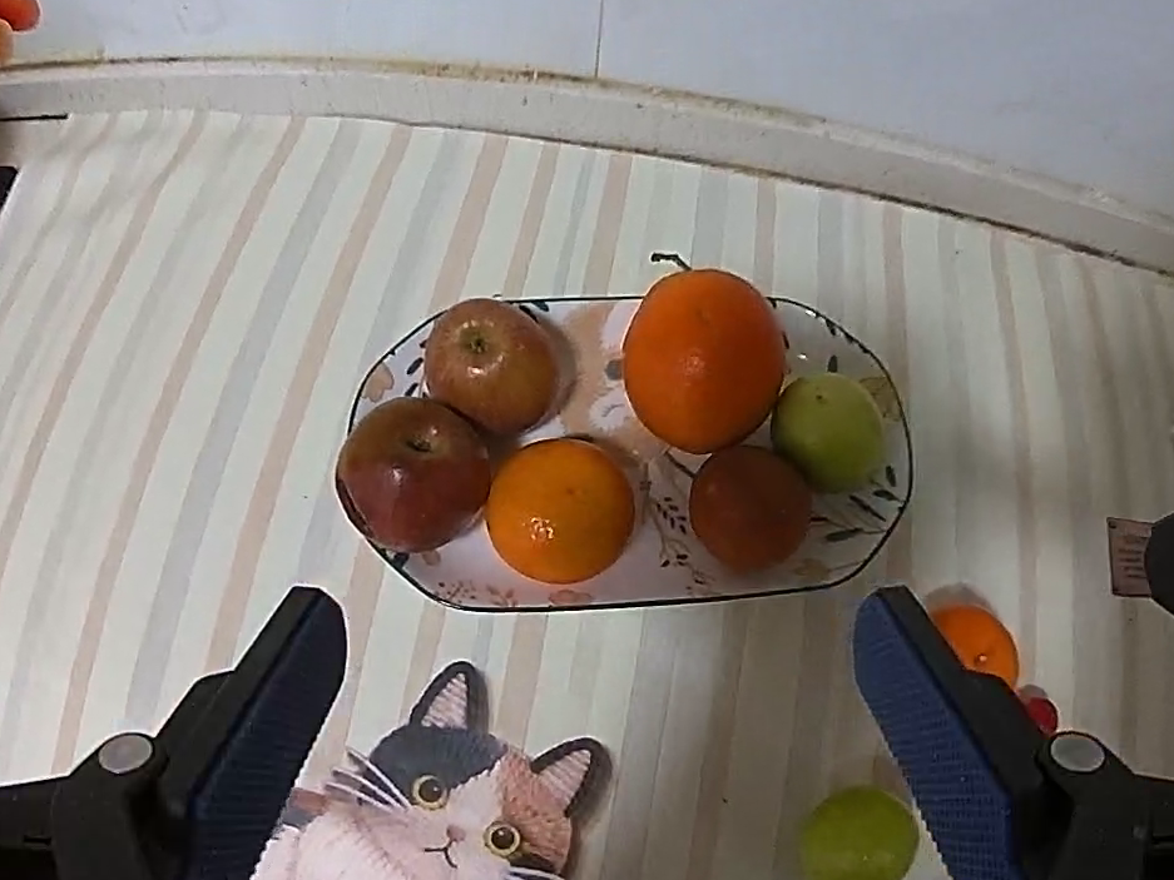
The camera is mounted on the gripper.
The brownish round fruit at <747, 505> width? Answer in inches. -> It's about 2.2 inches across.
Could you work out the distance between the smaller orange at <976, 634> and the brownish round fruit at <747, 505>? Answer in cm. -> Around 12.7 centimetres.
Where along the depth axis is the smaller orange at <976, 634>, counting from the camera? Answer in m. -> The camera is 0.309 metres from the smaller orange at <976, 634>.
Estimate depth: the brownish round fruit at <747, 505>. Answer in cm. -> Roughly 32.2 centimetres from the viewpoint.
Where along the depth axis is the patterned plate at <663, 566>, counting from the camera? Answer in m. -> The depth is 0.351 metres.
